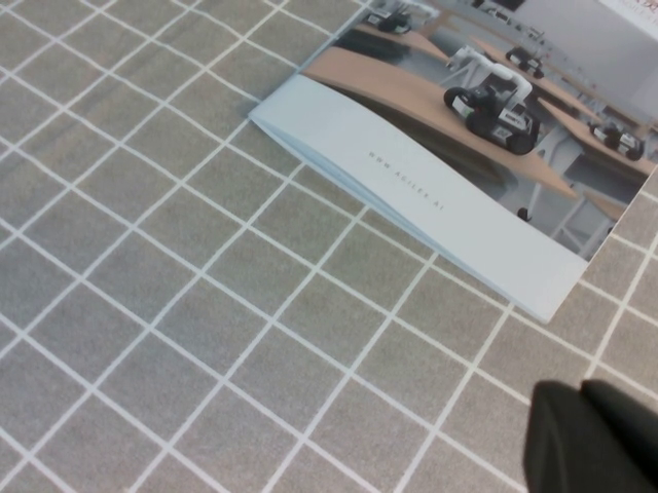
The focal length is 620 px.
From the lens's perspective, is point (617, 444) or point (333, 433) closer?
point (617, 444)

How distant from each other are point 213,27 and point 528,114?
0.211 metres

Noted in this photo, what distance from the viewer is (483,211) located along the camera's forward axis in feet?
1.159

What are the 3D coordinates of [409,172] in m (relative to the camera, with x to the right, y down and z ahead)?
(0.048, -0.051, 0.361)

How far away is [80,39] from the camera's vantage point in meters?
0.407

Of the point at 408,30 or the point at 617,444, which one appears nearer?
the point at 617,444

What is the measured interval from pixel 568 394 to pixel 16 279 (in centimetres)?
30.1

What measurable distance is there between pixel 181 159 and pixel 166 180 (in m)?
0.016

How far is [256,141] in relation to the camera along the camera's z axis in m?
0.375

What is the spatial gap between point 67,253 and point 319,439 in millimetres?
167

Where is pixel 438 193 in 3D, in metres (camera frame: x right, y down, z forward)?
(0.064, -0.038, 0.355)

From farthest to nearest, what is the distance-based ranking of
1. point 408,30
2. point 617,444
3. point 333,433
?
1. point 408,30
2. point 333,433
3. point 617,444

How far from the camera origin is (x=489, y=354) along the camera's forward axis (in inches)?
12.54

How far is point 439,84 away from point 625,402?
316mm

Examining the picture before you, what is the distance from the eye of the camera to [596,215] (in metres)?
0.358

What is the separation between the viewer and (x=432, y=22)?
0.418 metres

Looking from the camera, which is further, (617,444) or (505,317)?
(505,317)

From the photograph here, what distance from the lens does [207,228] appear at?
13.63 inches

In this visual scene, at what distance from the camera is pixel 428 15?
0.421 m

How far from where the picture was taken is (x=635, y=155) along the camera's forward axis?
14.96 inches

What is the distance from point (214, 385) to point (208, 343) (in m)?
0.022

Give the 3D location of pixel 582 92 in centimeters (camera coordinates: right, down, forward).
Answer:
(16.2, -10.6, 39.8)

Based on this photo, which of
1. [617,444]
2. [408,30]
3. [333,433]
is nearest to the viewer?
[617,444]
